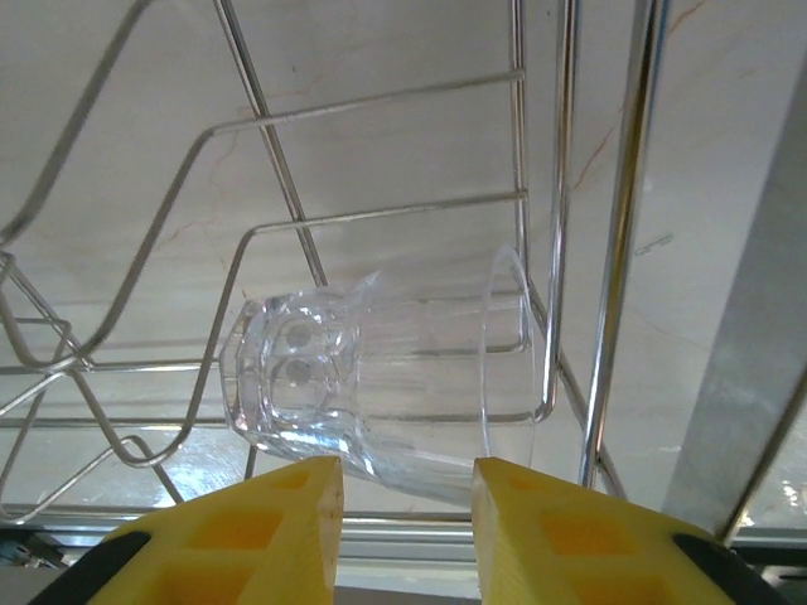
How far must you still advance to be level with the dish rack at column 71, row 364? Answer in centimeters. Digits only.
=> 13.7
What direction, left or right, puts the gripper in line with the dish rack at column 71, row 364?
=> left
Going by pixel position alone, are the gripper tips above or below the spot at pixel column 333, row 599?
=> above
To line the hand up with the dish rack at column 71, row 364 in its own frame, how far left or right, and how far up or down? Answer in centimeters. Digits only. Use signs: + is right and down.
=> [-16.9, 6.7]
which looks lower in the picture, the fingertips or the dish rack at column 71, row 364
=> the fingertips
